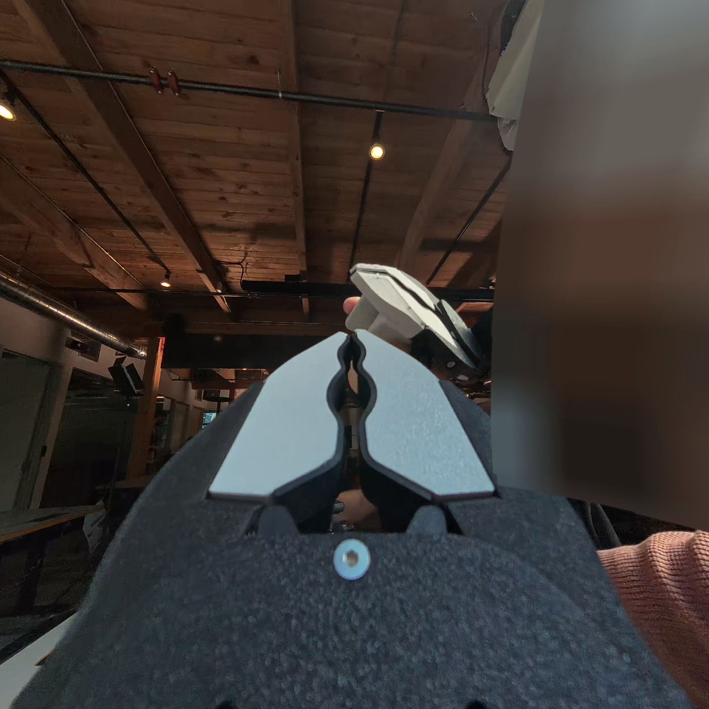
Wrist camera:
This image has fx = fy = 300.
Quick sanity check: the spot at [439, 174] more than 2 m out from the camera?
Yes

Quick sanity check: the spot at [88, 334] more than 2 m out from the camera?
Yes

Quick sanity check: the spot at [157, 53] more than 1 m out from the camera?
Yes

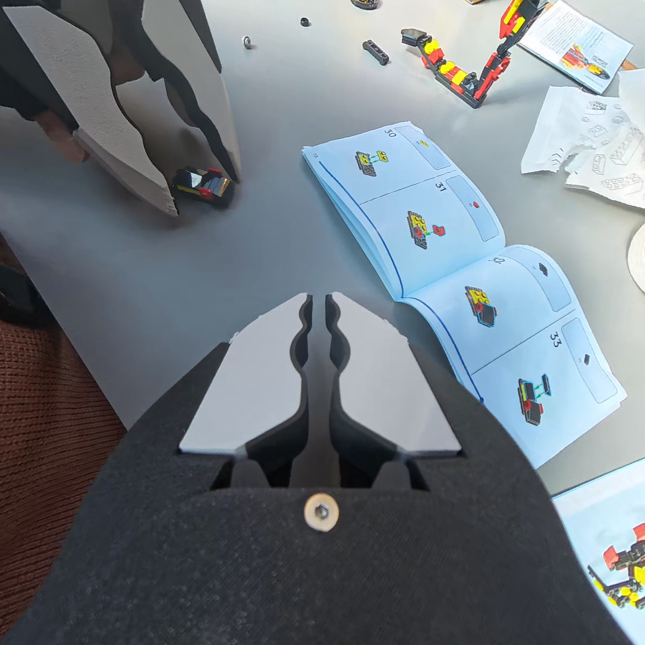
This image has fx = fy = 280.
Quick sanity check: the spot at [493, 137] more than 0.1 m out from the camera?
Yes

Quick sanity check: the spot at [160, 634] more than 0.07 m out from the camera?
No

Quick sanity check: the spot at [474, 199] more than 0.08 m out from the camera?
Yes

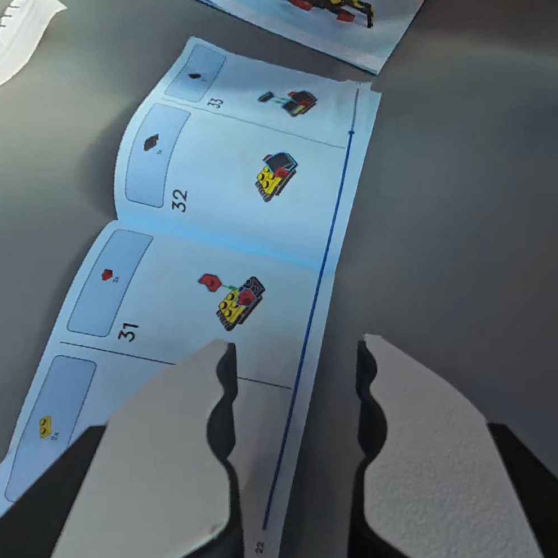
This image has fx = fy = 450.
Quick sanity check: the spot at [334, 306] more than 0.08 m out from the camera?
Yes

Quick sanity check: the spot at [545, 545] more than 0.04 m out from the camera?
Yes

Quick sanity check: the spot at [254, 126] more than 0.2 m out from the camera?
Yes

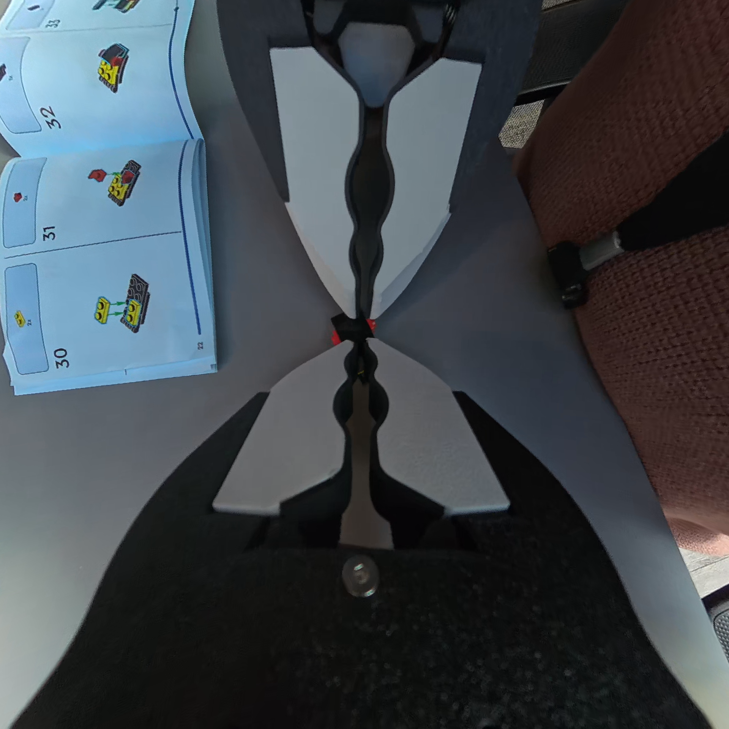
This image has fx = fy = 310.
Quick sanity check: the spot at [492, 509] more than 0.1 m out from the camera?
No

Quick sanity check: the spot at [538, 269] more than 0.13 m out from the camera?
Yes

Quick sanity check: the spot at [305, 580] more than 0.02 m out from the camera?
Yes

